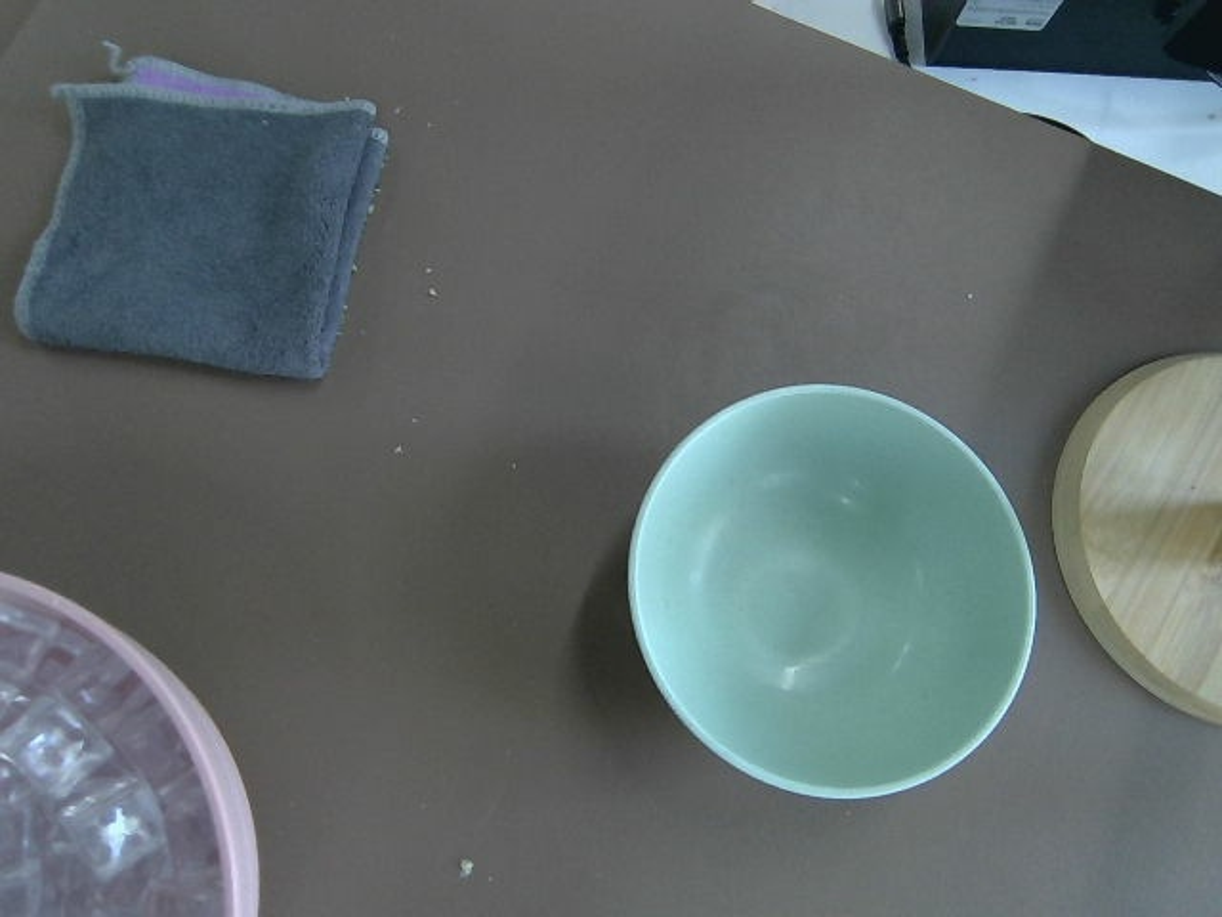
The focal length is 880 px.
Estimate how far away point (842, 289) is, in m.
0.376
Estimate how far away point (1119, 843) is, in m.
0.327
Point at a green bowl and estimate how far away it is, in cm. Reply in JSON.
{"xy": [833, 581], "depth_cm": 33.7}
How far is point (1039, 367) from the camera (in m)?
0.371
